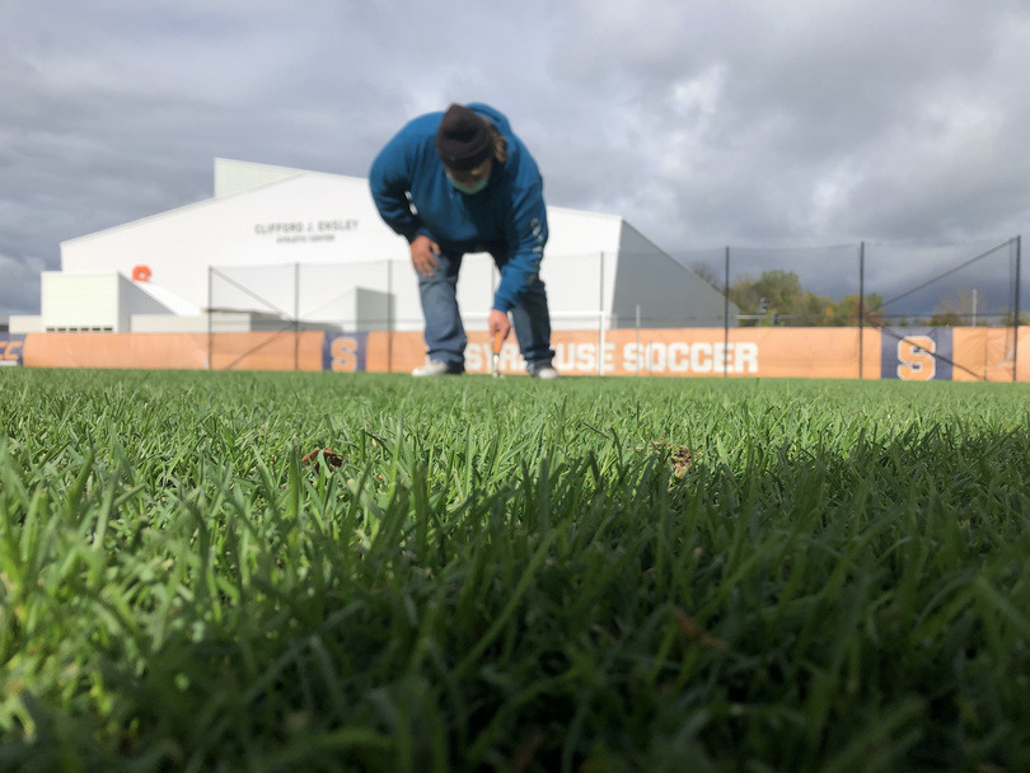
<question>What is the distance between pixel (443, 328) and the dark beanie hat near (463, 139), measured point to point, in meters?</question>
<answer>Close to 0.798 meters.</answer>
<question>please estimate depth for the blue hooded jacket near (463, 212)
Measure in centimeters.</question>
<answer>It's 315.3 centimeters away.</answer>
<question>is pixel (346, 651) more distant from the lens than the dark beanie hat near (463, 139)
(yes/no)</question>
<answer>No</answer>
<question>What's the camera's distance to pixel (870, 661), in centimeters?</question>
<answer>Roughly 133.8 centimeters.</answer>
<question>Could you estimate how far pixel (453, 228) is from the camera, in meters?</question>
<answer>Its depth is about 3.189 meters.</answer>
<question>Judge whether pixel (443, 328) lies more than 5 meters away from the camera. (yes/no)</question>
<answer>No</answer>
